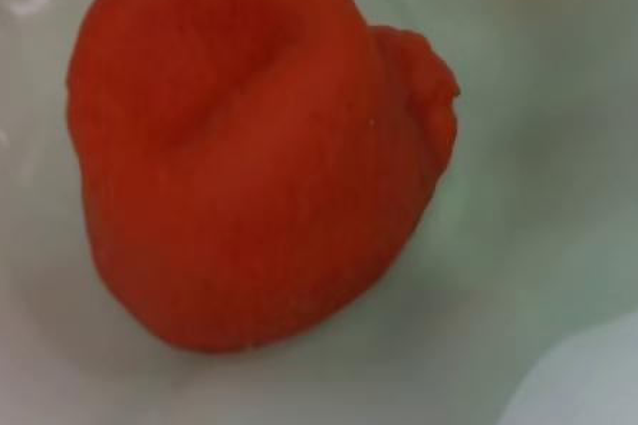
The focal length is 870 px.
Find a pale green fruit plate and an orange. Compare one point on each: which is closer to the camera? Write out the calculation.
Pale green fruit plate: at (591, 178), depth ~ 19.6 cm
Orange: at (252, 135), depth ~ 15.6 cm
Depths: 15.6 < 19.6
Answer: orange
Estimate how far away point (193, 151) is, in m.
0.159
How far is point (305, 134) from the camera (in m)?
0.158
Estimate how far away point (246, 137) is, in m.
0.156
